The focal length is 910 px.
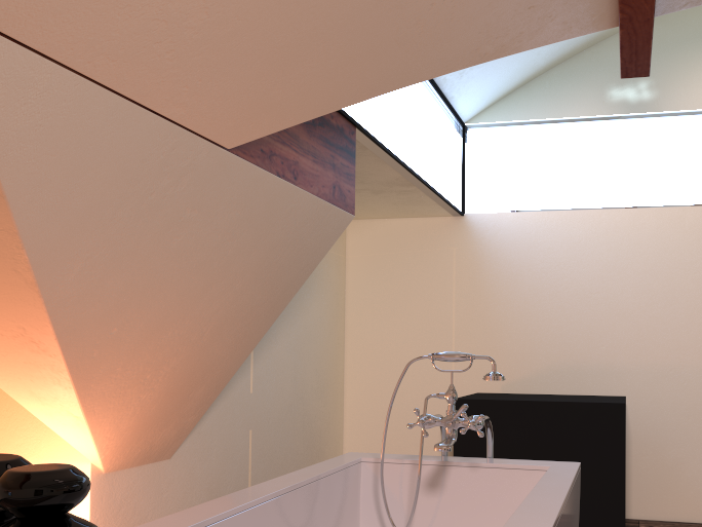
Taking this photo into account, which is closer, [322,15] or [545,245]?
[322,15]

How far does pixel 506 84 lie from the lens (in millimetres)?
5828

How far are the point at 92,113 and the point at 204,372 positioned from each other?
166 centimetres

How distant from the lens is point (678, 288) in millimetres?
5546

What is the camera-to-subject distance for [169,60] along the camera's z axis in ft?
6.44

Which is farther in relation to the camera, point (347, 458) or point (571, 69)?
point (571, 69)

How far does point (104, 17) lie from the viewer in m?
1.73

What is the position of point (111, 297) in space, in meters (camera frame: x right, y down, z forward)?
(-0.66, 0.09, 2.50)

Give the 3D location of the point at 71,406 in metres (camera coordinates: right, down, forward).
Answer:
(-0.87, 0.44, 2.80)

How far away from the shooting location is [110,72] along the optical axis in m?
1.89

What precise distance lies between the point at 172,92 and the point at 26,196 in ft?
1.32

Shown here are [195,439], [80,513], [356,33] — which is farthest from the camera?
[195,439]

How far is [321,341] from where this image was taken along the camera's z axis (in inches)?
223

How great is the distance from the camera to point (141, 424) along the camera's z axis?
3272 millimetres

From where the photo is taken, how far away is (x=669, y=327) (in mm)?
5533

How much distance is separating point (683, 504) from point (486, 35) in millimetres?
3852

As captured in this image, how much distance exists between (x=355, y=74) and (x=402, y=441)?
12.7 feet

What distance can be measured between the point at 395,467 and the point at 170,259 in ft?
3.38

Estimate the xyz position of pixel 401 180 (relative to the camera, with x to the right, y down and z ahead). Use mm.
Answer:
(266, -432, 4797)

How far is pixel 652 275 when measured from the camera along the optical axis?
560cm

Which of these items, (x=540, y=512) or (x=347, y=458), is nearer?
(x=540, y=512)

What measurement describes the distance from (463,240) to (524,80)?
43.0 inches

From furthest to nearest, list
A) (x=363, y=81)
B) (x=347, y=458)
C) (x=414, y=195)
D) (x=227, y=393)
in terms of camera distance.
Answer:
(x=414, y=195), (x=227, y=393), (x=347, y=458), (x=363, y=81)
